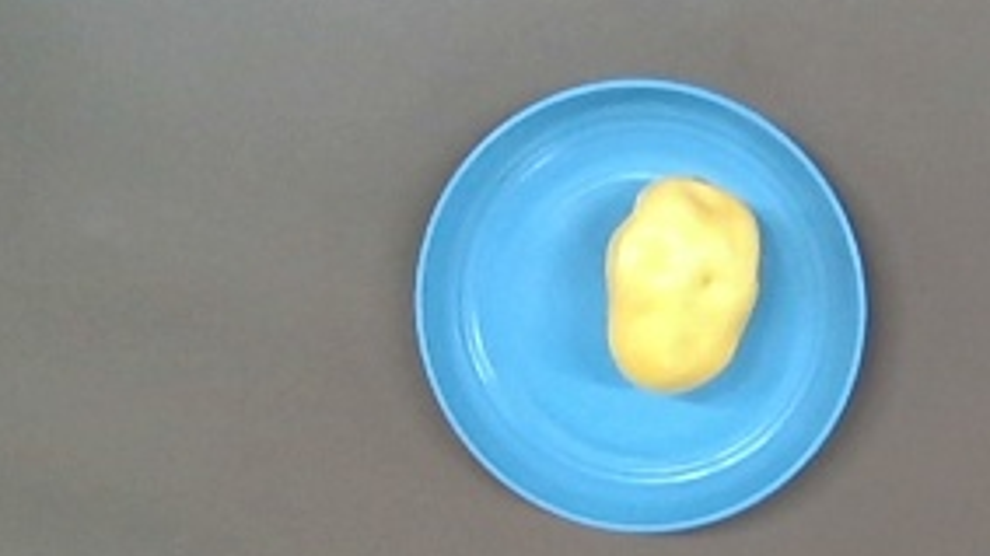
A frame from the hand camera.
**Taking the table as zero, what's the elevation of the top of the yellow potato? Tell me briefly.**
It reaches 5.8 cm.

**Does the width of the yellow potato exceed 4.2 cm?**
yep

